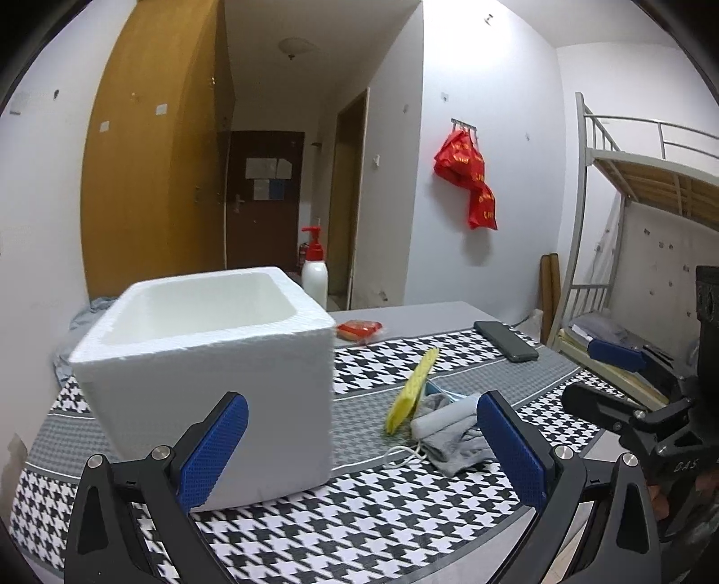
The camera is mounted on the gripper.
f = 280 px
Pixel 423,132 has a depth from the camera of 1.25 m.
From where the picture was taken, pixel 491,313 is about 1.92 m away.
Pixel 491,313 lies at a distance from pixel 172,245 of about 2.13 m.
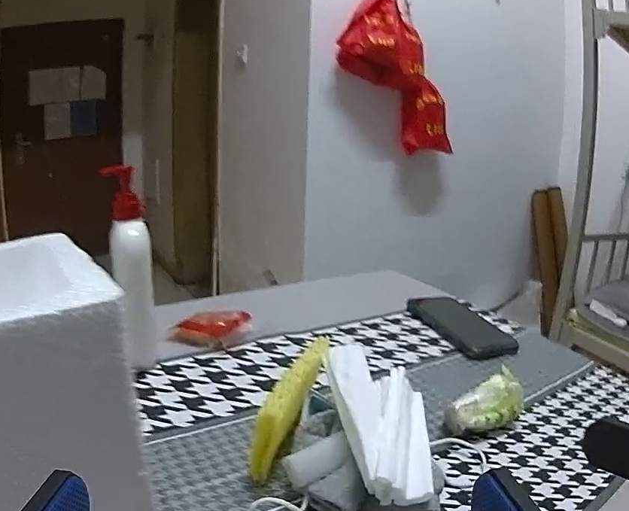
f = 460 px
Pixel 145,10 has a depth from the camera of 3.32 m.
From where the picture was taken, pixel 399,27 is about 1.45 m away.
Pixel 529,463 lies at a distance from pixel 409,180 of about 1.53 m.
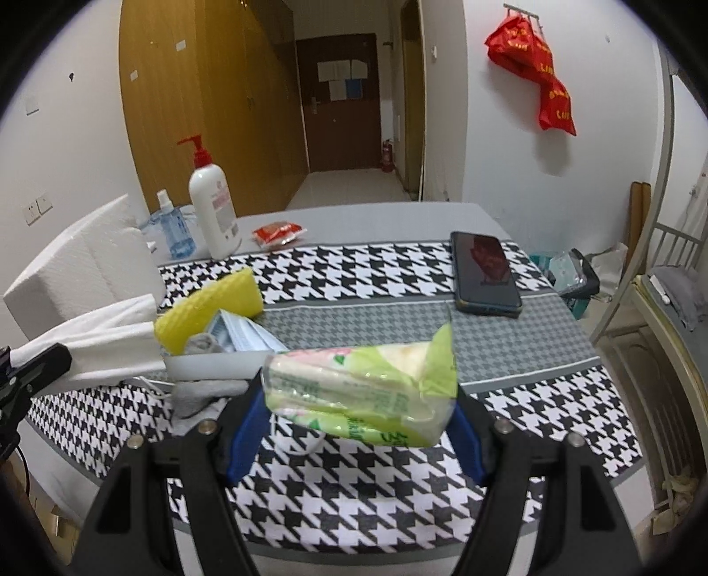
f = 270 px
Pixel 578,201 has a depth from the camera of 1.11 m.
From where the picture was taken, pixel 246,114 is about 1.47 m away.
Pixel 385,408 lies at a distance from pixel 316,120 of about 3.93 m.
